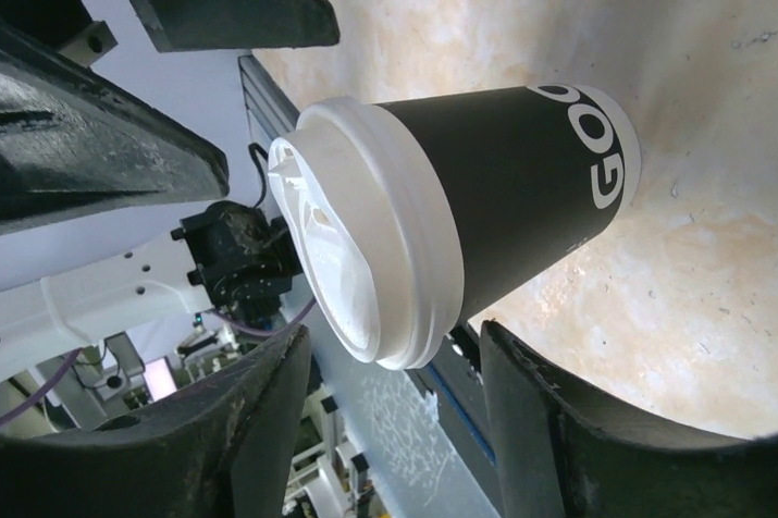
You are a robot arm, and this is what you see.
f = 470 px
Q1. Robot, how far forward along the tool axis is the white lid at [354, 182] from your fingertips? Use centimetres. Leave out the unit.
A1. 1.2

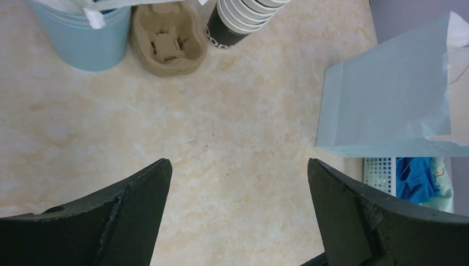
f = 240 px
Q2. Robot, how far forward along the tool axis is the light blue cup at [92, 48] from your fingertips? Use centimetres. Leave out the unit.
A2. 19.8

